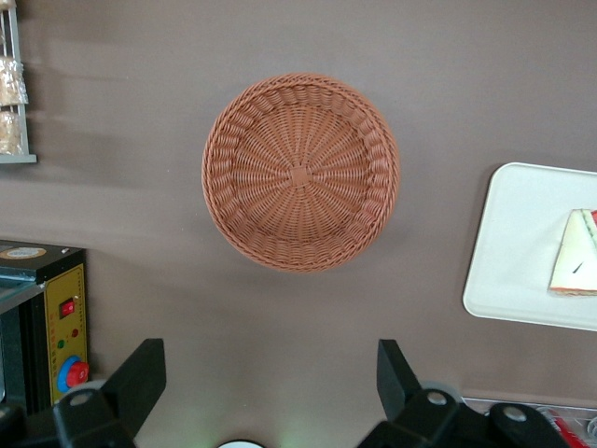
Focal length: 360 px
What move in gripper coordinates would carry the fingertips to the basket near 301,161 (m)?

right by 0.016, then up by 0.090, then forward by 0.433

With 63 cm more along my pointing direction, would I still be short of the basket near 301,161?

No

